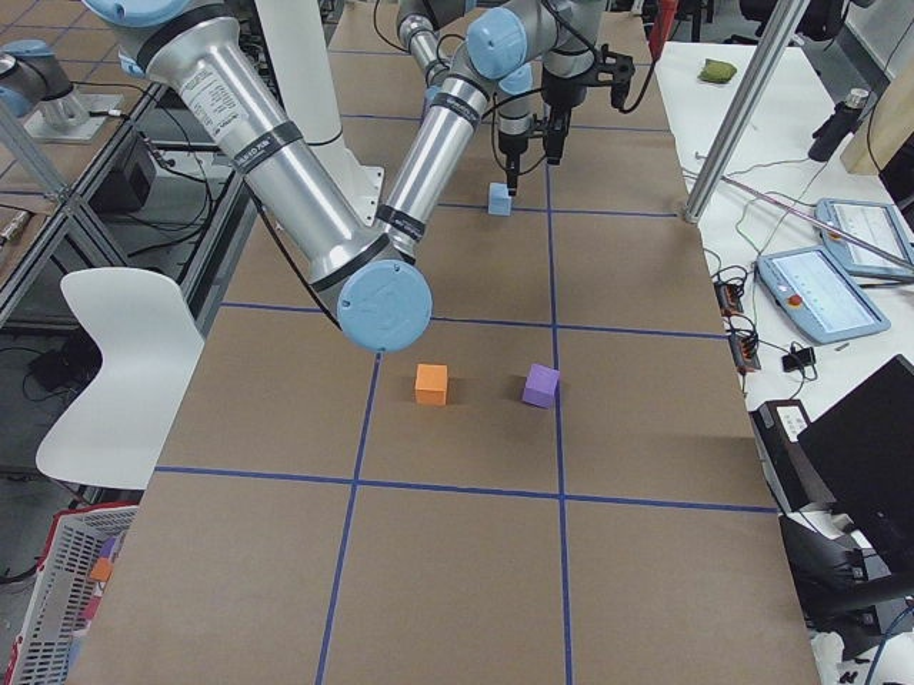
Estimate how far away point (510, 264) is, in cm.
134.7
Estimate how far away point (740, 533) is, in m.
0.964
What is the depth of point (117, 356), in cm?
161.6
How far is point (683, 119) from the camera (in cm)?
188.8
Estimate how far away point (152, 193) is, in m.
2.556
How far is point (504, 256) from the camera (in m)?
1.364
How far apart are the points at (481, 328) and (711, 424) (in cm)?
52.7
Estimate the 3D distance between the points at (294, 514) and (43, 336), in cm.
176.6
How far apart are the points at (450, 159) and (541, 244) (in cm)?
65.7
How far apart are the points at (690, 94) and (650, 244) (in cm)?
95.5
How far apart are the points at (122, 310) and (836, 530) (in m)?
1.819
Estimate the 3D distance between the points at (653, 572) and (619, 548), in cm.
6.7
